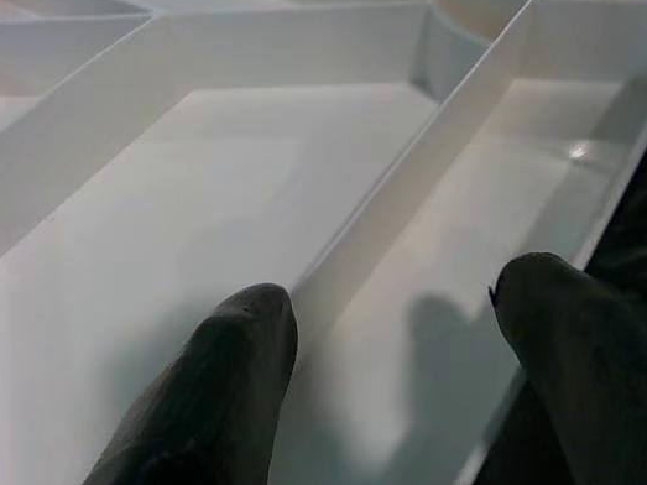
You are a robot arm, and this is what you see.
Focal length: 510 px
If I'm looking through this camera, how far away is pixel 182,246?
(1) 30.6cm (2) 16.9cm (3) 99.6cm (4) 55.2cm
2

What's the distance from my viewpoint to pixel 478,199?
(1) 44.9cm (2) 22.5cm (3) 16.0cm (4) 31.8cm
3

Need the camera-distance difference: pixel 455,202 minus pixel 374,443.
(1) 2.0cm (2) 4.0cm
2

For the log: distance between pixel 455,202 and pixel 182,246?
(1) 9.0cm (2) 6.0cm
1

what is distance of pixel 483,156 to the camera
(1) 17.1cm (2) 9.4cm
1

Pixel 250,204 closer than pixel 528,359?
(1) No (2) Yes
1

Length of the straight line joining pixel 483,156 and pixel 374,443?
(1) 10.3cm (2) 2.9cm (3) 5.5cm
1

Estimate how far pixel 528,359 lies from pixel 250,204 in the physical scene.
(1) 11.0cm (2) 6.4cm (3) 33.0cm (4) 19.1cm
1

